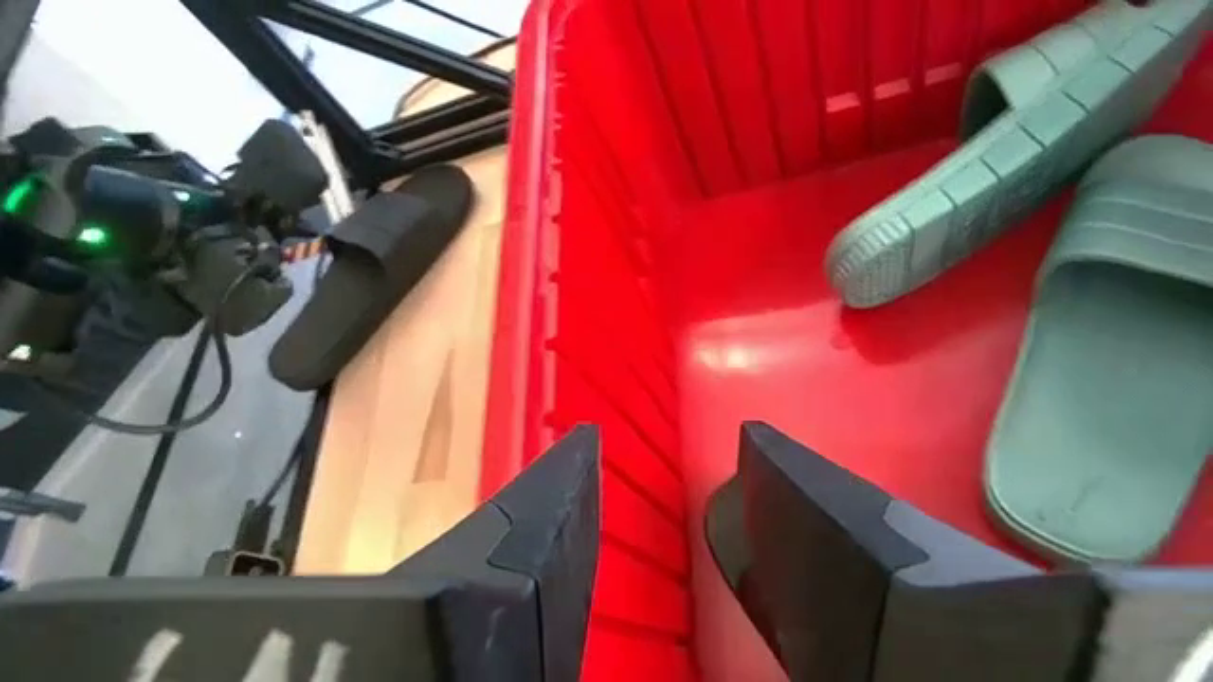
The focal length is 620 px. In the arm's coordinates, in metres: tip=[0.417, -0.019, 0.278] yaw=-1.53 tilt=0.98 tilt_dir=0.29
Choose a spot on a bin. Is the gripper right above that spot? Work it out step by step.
Bin: pixel (726, 120)
Where the gripper would land: (818, 639)
Gap right in the picture ≈ 0.001 m
Gap up in the picture ≈ 0.318 m
Picture right, in the arm's axes = (cos(yaw), sin(yaw)) = (cos(-1.53), sin(-1.53)) = (0.041, -0.999)
Picture up, in the arm's axes = (-sin(yaw), cos(yaw)) = (0.999, 0.041)
Move = gap right × picture right + gap up × picture up = 0.001 × (0.041, -0.999) + 0.318 × (0.999, 0.041) = (0.318, 0.012) m
Goal = tip + move = (0.417, -0.019) + (0.318, 0.012) = (0.735, -0.007) m
Distance to move = √(0.318² + 0.012²) = 0.318 m
Lined up (within 0.02 m)? 0.318 ≥ 0.02, so no
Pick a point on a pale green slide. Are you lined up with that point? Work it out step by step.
Pale green slide: pixel (1068, 91)
Where the gripper would land: (818, 639)
Gap right in the picture ≈ 0.180 m
Gap up in the picture ≈ 0.242 m
Picture right, in the arm's axes = (cos(yaw), sin(yaw)) = (cos(-1.53), sin(-1.53)) = (0.041, -0.999)
Picture up, in the arm's axes = (-sin(yaw), cos(yaw)) = (0.999, 0.041)
Move = gap right × picture right + gap up × picture up = 0.180 × (0.041, -0.999) + 0.242 × (0.999, 0.041) = (0.249, -0.170) m
Goal = tip + move = (0.417, -0.019) + (0.249, -0.170) = (0.666, -0.189) m
Distance to move = √(0.249² + (-0.170)²) = 0.301 m
Lined up (within 0.02 m)? 0.301 ≥ 0.02, so no
